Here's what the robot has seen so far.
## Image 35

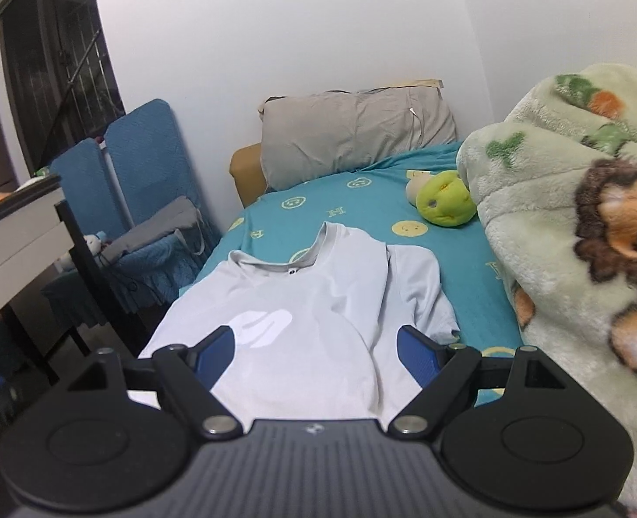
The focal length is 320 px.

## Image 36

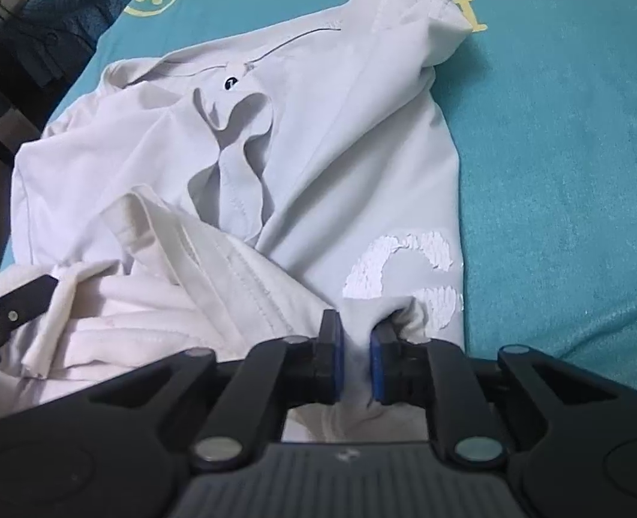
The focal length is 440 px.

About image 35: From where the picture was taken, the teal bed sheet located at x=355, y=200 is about 806 mm away.
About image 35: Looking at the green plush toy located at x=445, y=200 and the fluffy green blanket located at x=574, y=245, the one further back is the green plush toy.
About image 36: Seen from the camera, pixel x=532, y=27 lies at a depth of 230 mm.
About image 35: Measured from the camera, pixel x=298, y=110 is 1039 mm away.
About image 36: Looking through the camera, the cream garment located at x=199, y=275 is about 158 mm away.
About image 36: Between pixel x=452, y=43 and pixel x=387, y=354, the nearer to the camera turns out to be pixel x=387, y=354.
